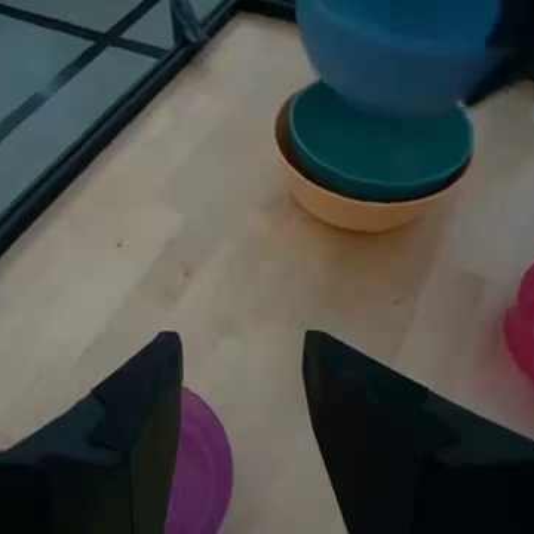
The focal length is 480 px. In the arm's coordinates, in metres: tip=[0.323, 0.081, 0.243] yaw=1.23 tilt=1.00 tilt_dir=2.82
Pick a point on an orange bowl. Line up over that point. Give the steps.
Orange bowl: at (356, 208)
Where the gripper would land: below the picture
Error right in the picture ≈ 0.108 m
Error up in the picture ≈ 0.225 m
Picture right, in the arm's axes = (cos(yaw), sin(yaw)) = (cos(1.23), sin(1.23)) = (0.334, 0.942)
Picture up, in the arm's axes = (-sin(yaw), cos(yaw)) = (-0.942, 0.334)
Move = error right × picture right + error up × picture up = 0.108 × (0.334, 0.942) + 0.225 × (-0.942, 0.334) = (-0.176, 0.177) m
Goal = tip + move = (0.323, 0.081) + (-0.176, 0.177) = (0.147, 0.258) m
Distance to move = √((-0.176)² + 0.177²) = 0.250 m
Lined up before moving (within 0.02 m)? 0.250 ≥ 0.02, so no
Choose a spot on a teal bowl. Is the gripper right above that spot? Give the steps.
Teal bowl: at (377, 141)
Where the gripper would land: below the picture
Error right in the picture ≈ 0.132 m
Error up in the picture ≈ 0.285 m
Picture right, in the arm's axes = (cos(yaw), sin(yaw)) = (cos(1.23), sin(1.23)) = (0.334, 0.942)
Picture up, in the arm's axes = (-sin(yaw), cos(yaw)) = (-0.942, 0.334)
Move = error right × picture right + error up × picture up = 0.132 × (0.334, 0.942) + 0.285 × (-0.942, 0.334) = (-0.224, 0.220) m
Goal = tip + move = (0.323, 0.081) + (-0.224, 0.220) = (0.099, 0.301) m
Distance to move = √((-0.224)² + 0.220²) = 0.314 m
Lined up (within 0.02 m)? 0.314 ≥ 0.02, so no
